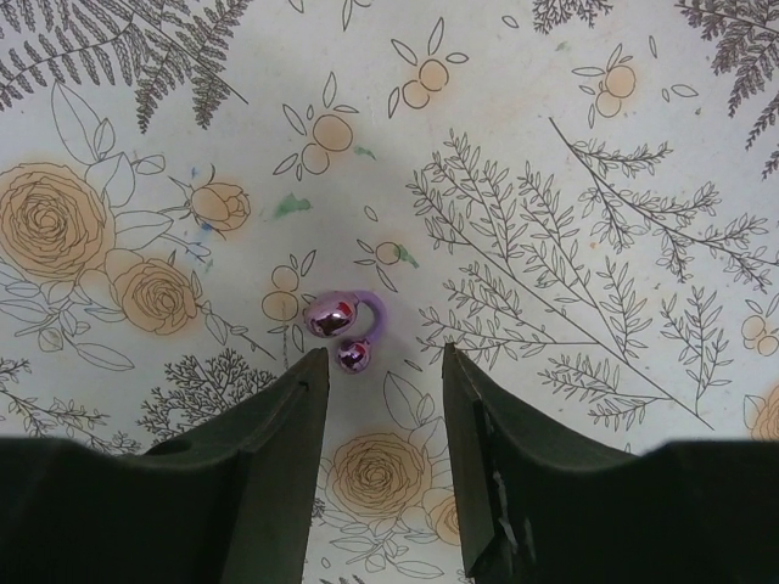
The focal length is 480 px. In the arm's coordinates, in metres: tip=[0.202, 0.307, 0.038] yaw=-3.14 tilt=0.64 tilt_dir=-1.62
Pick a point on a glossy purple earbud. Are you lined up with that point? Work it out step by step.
Glossy purple earbud: at (331, 315)
Spot straight below the gripper: (383, 335)
Offset right in the picture ≈ -0.018 m
Offset up in the picture ≈ 0.009 m
Picture right, in the arm's axes = (cos(yaw), sin(yaw)) = (cos(-3.14), sin(-3.14)) = (-1.000, -0.002)
Picture up, in the arm's axes = (-sin(yaw), cos(yaw)) = (0.002, -1.000)
Move = offset right × picture right + offset up × picture up = -0.018 × (-1.000, -0.002) + 0.009 × (0.002, -1.000) = (0.018, -0.009) m
New position = tip + move = (0.202, 0.307) + (0.018, -0.009) = (0.220, 0.298) m
Distance to move = √(0.018² + (-0.009)²) = 0.02012 m
Lined up (within 0.02 m)? 0.02012 ≥ 0.02, so no
